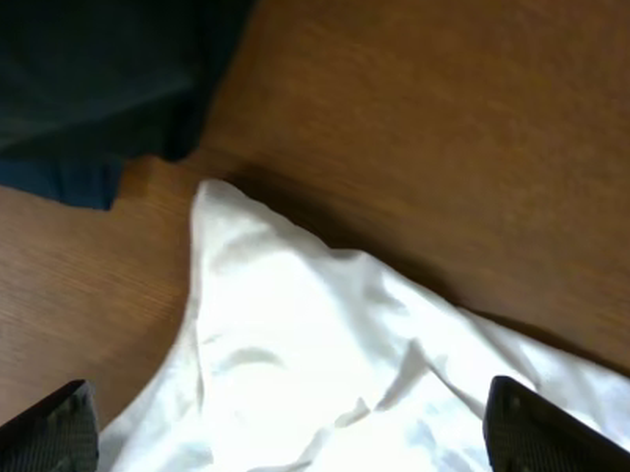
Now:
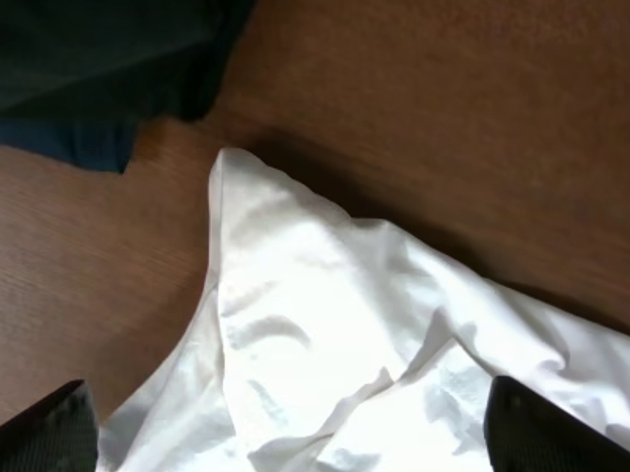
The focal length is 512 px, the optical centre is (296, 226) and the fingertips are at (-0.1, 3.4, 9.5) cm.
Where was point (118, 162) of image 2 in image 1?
[104, 200]
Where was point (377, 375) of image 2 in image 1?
[354, 405]
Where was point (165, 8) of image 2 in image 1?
[147, 61]
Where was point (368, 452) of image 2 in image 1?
out of view
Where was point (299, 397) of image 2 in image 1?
[277, 424]
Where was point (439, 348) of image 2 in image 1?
[413, 376]
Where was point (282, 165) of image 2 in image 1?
[262, 197]
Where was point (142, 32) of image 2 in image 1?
[125, 83]
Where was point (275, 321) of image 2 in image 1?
[254, 349]
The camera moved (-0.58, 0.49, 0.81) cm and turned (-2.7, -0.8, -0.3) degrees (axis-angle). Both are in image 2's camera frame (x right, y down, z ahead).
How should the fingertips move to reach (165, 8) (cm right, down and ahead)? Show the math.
Match in image 1: (147, 61)
Lens distortion: small
Without the rotation = (147, 61) rotated by (2.7, 0.8, 0.3) degrees = (153, 34)
Parallax in y = 34 − 8 = 26 px
Pixels from centre = 34 − 226 = -192 px
Depth = (focal length × move down − pixels from centre × move ahead) ÷ parallax = (512 × 0.49 − (-192) × 0.81) ÷ 26 = (250.88 − (-155.52)) ÷ 26 = 406.4 ÷ 26 = 15.6 cm
Right of the camera = (x − centre x) × depth ÷ focal length = (165 − 296) × 15.6 ÷ 512 = -4.0 cm
Down from the camera = (y − centre y) × depth ÷ focal length = (8 − 226) × 15.6 ÷ 512 = -6.6 cm
From the fingertips = (right, down, depth) − fingertips = (-4.0, -6.6, 15.6) − (-0.1, 3.4, 9.5) = (-3.9, -10.0, 6.1) cm
Would the fingertips close on that exact spot? no
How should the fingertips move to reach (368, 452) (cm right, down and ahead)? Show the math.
Match in image 1: out of view, so can't triangulate
Depth by eye ≈ 25.8 cm
Right of the camera = (x − centre x) × depth ÷ focal length = (368 − 296) × 25.8 ÷ 512 = 3.6 cm
Down from the camera = (y − centre y) × depth ÷ focal length = (452 − 226) × 25.8 ÷ 512 = 11.4 cm
From the fingertips = (right, down, depth) − fingertips = (3.6, 11.4, 25.8) − (-0.1, 3.4, 9.5) = (3.7, 8.0, 16.3) cm
Would the fingertips close on that exact spot? no
